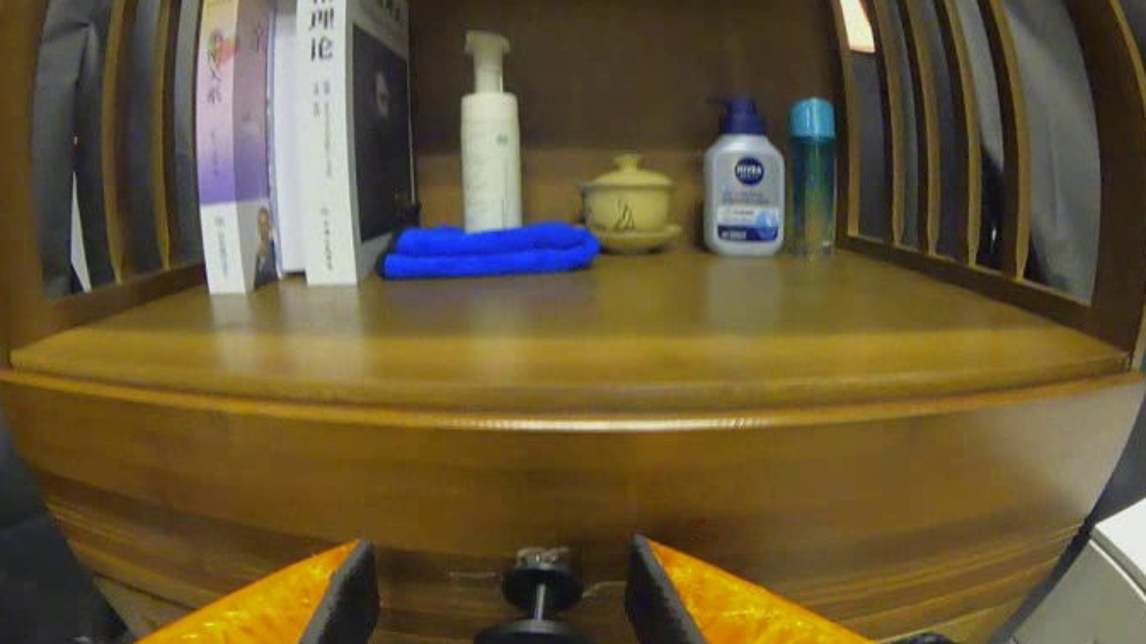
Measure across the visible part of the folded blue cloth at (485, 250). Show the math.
Physical span ≈ 13.4 cm
Edges: (384, 255), (599, 245)
Apparent span = √((599 - 384)² + (255 - 245)²) = 215 px
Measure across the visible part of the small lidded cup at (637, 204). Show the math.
Physical span ≈ 6.9 cm
Edges: (581, 204), (673, 204)
Apparent span = 673 - 581 = 92 px
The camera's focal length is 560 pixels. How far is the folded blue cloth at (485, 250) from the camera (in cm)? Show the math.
Depth = focal length × physical span / apparent span = 560 × 13.4 / 215 = 34.9 cm
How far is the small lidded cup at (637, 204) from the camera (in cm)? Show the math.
Depth = focal length × physical span / apparent span = 560 × 6.9 / 92 = 42.0 cm
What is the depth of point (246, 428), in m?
0.16
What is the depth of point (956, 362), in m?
0.15
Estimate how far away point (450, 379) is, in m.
0.17
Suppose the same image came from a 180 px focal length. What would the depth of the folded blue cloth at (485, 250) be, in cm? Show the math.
Depth = focal length × physical span / apparent span = 180 × 13.4 / 215 = 11.2 cm
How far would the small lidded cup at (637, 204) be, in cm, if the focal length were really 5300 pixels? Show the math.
Depth = focal length × physical span / apparent span = 5300 × 6.9 / 92 = 397.5 cm
